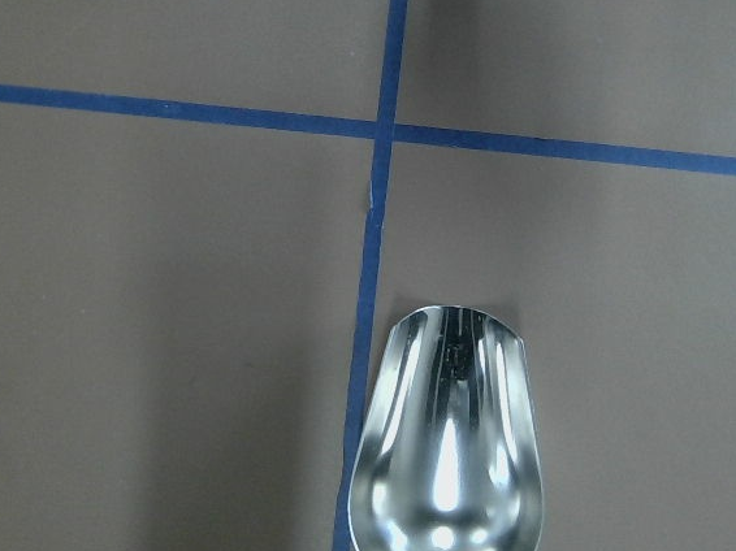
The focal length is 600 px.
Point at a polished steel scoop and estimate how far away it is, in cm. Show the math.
Position in the image: (449, 473)
Edge pixels: (360, 440), (536, 440)
Size in the image = 536 − 360 = 176 px
Real size ≈ 9.2 cm
Distance = focal length × real size ÷ size in the image = 600 × 9.2 ÷ 176 = 31.4 cm
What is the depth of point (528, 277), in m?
0.336
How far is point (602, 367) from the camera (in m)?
0.336
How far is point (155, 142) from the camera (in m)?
0.336
